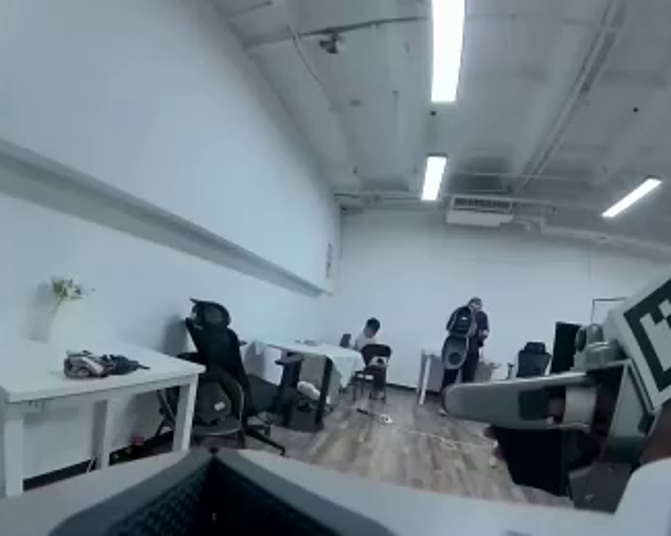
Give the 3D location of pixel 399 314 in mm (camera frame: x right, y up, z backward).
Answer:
(1068, -750, -5387)

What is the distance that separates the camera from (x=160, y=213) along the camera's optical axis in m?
1.493

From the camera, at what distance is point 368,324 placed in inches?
177.57

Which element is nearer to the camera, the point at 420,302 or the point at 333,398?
the point at 333,398

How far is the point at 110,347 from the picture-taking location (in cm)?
106.6

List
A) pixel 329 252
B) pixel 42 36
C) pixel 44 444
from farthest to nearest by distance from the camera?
1. pixel 329 252
2. pixel 44 444
3. pixel 42 36

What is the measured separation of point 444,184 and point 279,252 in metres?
3.048

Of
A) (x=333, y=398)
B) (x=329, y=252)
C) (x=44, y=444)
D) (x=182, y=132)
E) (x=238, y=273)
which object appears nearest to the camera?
(x=44, y=444)

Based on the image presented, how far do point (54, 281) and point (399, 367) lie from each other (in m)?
5.066

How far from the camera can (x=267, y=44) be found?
7.224 feet

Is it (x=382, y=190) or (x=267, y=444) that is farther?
(x=382, y=190)

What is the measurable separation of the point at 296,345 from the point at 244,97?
215.9cm

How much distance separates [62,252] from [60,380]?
0.722 meters

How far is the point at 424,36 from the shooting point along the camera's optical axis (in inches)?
98.45

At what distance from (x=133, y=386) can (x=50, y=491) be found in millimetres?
944

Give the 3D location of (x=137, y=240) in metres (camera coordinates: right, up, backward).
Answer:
(-1.023, 0.170, -1.412)

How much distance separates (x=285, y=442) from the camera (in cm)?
221.9

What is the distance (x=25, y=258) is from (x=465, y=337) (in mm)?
4342

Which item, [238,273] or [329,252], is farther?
[329,252]

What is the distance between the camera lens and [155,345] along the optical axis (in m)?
1.576

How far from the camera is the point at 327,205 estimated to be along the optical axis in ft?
15.806

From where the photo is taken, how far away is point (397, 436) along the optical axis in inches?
113.74

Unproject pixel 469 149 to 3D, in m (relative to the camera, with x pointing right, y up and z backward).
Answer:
(1.817, 1.530, -4.219)
